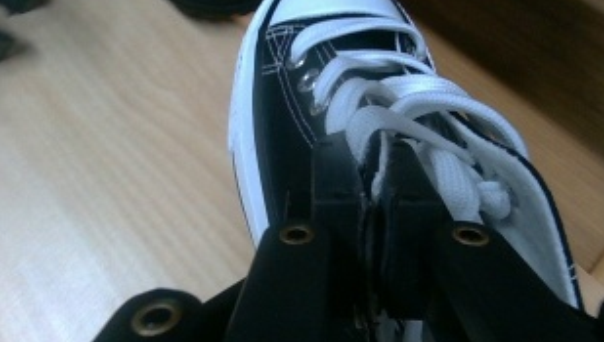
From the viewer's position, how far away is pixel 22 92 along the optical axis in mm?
233

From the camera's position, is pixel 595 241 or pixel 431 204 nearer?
pixel 431 204

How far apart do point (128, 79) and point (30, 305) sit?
12.1 cm

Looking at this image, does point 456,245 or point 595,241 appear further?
point 595,241

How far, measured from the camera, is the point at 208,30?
25.1 centimetres

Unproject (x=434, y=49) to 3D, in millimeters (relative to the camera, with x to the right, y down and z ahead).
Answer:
(77, -70, 240)

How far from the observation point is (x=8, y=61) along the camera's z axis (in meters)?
0.242

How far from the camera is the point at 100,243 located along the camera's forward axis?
0.197 m

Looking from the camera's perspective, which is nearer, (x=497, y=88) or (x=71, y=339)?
(x=71, y=339)

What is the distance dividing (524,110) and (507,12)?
7.2cm

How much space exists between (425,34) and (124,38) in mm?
177

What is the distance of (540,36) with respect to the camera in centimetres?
24.3

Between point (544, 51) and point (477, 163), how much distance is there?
6.28 inches

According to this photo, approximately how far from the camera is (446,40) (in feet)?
0.796

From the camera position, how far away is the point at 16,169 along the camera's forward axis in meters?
0.213

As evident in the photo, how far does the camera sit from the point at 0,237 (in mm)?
198

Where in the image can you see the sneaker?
(360, 100)

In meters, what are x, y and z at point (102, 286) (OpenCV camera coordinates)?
(-0.086, 0.050, 0.189)
